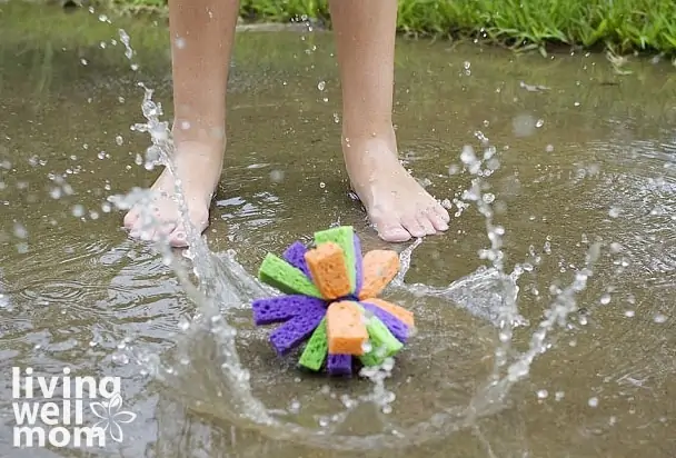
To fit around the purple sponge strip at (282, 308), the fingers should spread 1.8 centimetres.
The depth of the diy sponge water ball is 100.4 centimetres.
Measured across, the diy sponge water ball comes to 11.5 centimetres.
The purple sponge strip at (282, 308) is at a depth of 101.2 centimetres.
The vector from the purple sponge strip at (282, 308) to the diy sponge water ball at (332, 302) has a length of 3.7 centimetres.
